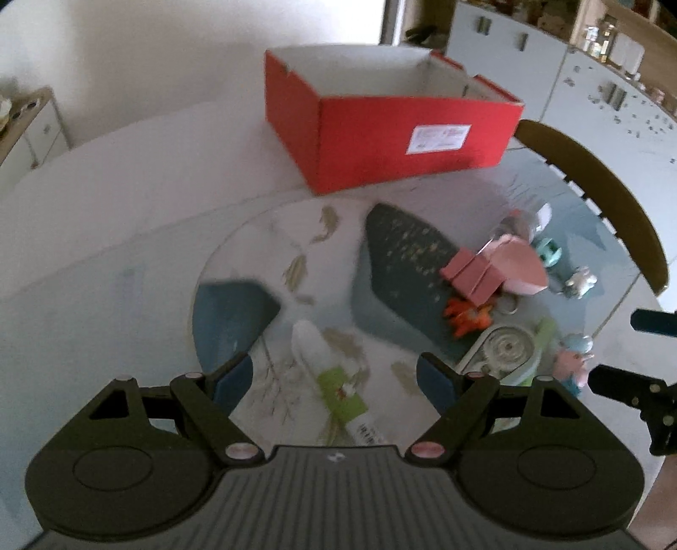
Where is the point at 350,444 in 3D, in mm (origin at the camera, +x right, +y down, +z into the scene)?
(10, 101, 177)

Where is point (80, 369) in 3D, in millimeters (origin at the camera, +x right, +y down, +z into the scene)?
(-200, 70, 182)

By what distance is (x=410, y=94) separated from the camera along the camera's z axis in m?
0.452

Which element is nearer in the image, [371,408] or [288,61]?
[371,408]

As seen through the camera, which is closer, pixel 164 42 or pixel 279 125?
pixel 279 125

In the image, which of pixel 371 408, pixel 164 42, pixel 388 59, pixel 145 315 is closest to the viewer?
pixel 371 408

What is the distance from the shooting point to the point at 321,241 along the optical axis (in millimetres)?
271

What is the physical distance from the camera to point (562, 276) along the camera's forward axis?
27.0cm

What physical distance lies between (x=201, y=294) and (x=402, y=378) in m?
0.162

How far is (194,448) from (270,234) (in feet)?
0.756

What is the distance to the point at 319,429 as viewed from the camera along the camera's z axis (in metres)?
0.181

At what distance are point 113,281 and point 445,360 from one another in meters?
0.282

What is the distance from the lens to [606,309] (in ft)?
0.819

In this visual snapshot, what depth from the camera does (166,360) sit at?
0.198m

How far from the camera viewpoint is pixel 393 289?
0.808 feet

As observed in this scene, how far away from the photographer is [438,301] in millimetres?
242

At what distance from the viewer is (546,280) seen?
0.231m

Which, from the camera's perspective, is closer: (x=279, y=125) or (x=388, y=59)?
(x=279, y=125)

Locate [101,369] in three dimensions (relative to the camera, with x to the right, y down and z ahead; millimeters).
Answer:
(-178, 67, 186)

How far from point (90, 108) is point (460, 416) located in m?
1.233

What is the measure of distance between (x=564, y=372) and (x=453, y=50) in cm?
254.5

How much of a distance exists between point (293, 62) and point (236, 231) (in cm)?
25.9

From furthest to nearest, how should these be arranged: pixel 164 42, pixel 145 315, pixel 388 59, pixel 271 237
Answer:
pixel 164 42 > pixel 388 59 > pixel 271 237 > pixel 145 315
